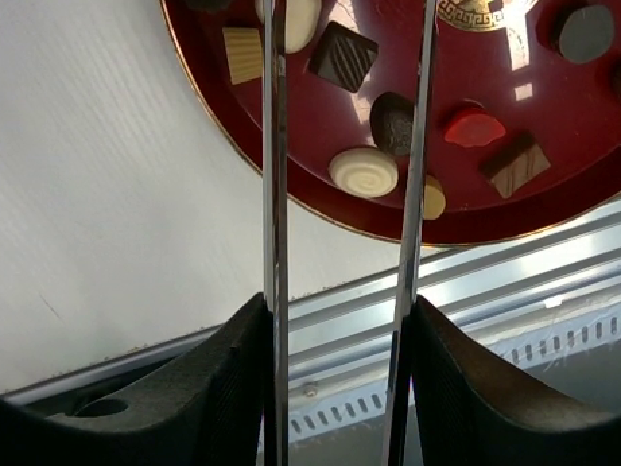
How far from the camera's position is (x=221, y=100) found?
10.22 inches

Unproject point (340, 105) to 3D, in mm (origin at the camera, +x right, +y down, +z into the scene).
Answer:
(16, -67, 279)

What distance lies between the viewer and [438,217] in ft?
1.025

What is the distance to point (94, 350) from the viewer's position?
0.358m

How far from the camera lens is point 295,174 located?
289 mm

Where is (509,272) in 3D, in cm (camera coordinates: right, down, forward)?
(13.5, 2.7, 34.9)

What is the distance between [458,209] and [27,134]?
23.9cm

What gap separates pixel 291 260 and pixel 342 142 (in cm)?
8.4

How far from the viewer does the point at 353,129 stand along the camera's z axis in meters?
0.286

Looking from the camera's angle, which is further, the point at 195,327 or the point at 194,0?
the point at 195,327

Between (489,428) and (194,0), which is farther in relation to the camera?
(194,0)

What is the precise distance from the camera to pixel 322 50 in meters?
0.253

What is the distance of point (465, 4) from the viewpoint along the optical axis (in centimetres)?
25.6

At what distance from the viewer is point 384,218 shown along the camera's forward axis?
302 mm

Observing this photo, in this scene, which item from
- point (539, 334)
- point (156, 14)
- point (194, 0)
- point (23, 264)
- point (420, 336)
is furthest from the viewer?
point (539, 334)

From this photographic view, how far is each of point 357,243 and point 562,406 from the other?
0.847ft

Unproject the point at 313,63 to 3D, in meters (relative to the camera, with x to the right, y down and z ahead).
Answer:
(0.002, -0.082, 0.259)

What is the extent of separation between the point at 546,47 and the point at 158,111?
0.204 m

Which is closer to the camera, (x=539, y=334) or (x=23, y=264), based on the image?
(x=23, y=264)

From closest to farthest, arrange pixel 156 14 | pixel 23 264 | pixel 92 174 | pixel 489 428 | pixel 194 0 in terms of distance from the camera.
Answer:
pixel 489 428, pixel 194 0, pixel 156 14, pixel 92 174, pixel 23 264

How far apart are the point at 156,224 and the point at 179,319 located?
0.072m

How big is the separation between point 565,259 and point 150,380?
325mm

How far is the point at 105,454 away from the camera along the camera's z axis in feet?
0.153
